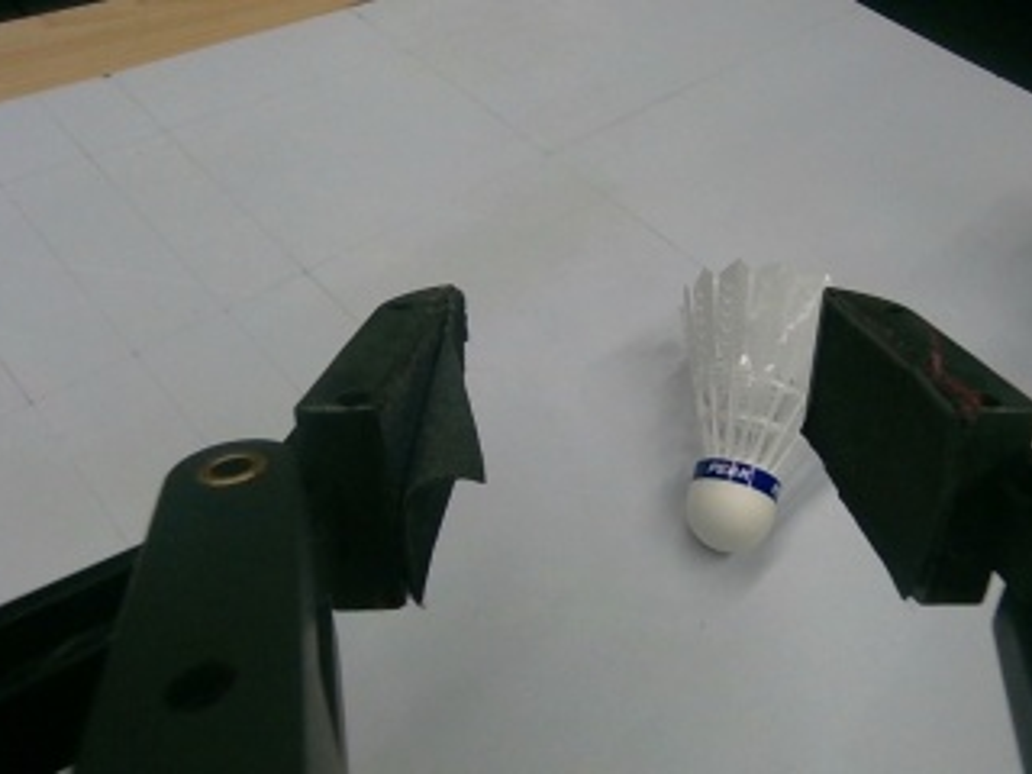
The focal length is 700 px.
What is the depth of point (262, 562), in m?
0.06
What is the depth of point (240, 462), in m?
0.08
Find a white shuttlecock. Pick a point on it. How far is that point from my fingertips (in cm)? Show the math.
Where the fingertips would meet: pixel (635, 357), depth ≈ 10.8 cm
White shuttlecock: pixel (753, 307), depth ≈ 20.3 cm
Forward = object depth - fingertip depth = 20.3 - 10.8 = 9.5 cm
Right of the fingertips ≈ 3.8 cm
Down from the fingertips ≈ -1.9 cm
Straight-line distance = √(forward² + right² + down²) = √(9.5² + 3.8² + (-1.9)²) = 10.4 cm
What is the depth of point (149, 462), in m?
0.20
